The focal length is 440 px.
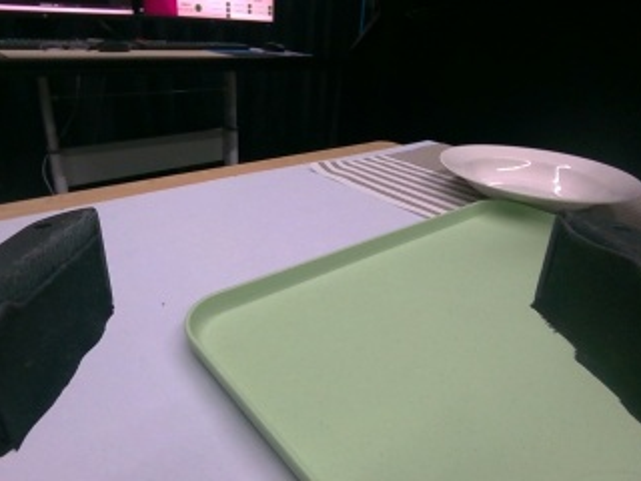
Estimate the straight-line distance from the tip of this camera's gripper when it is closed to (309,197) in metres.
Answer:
0.389

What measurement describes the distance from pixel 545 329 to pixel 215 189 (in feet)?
1.177

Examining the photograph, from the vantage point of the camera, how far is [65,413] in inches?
7.92

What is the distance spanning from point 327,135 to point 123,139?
946mm

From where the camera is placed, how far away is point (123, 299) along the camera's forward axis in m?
0.290

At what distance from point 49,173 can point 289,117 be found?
1026 mm

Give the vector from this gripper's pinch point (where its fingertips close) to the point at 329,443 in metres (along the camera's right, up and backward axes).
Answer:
(0.006, -0.098, -0.092)

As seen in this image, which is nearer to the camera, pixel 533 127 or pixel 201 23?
pixel 533 127

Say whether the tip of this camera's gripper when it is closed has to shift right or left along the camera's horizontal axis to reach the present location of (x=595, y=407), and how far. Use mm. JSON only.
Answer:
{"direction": "right", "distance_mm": 145}

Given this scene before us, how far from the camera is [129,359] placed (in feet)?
0.784

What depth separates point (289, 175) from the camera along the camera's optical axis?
1.840ft

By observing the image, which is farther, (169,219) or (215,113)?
(215,113)

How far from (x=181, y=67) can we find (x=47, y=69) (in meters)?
0.335

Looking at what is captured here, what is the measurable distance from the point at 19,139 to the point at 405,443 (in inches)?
69.26

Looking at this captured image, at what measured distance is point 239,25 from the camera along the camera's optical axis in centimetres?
172.7

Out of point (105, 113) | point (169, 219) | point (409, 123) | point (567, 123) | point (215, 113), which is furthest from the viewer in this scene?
point (215, 113)

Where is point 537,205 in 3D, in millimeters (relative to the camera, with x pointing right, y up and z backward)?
(217, 35, -450)

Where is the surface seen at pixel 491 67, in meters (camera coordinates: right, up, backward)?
(0.345, 0.351, -0.900)

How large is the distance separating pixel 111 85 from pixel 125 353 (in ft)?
5.411

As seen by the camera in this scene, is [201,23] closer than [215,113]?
Yes

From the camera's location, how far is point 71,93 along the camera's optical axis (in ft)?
5.032

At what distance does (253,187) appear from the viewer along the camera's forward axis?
51.6 cm

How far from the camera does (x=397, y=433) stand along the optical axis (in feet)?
0.682

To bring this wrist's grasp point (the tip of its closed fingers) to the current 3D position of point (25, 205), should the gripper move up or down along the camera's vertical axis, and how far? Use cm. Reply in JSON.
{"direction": "up", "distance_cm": 3.3}

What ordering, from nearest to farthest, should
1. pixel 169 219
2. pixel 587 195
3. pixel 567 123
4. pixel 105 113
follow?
pixel 169 219
pixel 587 195
pixel 567 123
pixel 105 113

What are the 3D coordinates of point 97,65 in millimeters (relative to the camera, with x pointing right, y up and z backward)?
(-564, 443, -1059)

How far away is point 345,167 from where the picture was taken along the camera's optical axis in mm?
609
